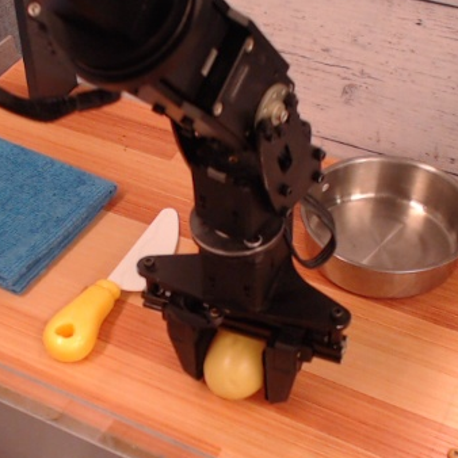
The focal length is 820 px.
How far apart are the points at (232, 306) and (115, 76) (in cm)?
16.2
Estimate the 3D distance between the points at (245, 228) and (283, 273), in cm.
6.3
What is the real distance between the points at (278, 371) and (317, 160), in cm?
10.7
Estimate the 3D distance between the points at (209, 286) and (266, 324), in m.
0.038
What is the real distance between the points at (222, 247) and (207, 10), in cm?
12.8
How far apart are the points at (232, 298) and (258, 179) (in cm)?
7.1
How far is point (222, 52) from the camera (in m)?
0.265
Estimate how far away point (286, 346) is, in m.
0.374
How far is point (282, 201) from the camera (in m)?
0.323
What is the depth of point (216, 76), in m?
0.264
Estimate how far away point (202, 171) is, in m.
0.321
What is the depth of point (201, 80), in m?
0.260
